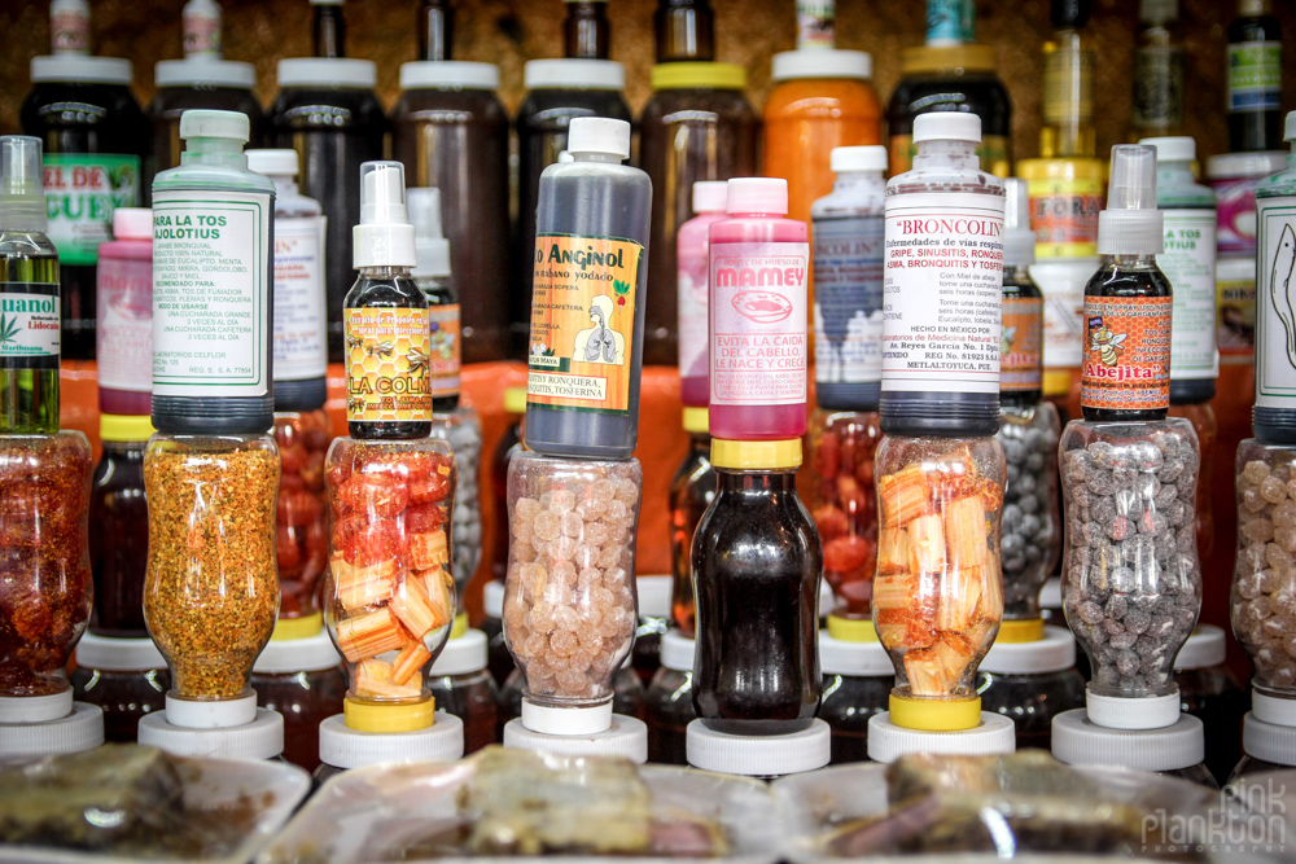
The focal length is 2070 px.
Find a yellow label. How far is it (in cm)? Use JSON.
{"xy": [582, 323], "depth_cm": 106.3}
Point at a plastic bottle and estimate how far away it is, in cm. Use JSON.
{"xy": [594, 306], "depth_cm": 106.2}
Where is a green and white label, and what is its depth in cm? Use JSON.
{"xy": [210, 294], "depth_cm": 108.5}
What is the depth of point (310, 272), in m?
1.262
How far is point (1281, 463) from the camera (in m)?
1.109
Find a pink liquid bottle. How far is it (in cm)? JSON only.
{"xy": [757, 315], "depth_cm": 107.3}
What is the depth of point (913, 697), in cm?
107.6
